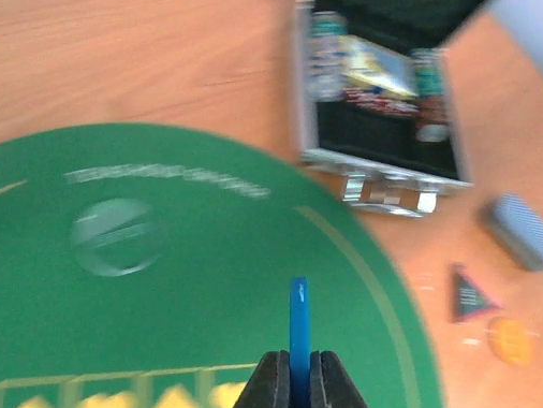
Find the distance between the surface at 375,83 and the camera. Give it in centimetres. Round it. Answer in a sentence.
Measured from the camera, the surface at 375,83 is 49cm away.
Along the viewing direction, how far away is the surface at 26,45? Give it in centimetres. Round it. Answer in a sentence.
The distance from the camera to the surface at 26,45 is 39cm.
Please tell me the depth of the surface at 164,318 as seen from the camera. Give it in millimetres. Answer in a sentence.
From the viewpoint of this photo, the surface at 164,318 is 322mm away.
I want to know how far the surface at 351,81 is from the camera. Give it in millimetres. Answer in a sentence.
The estimated depth of the surface at 351,81 from the camera is 486mm.
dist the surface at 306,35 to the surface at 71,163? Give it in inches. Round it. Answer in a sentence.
distance from the surface at 306,35 to the surface at 71,163 is roughly 11in
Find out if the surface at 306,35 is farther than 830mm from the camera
no
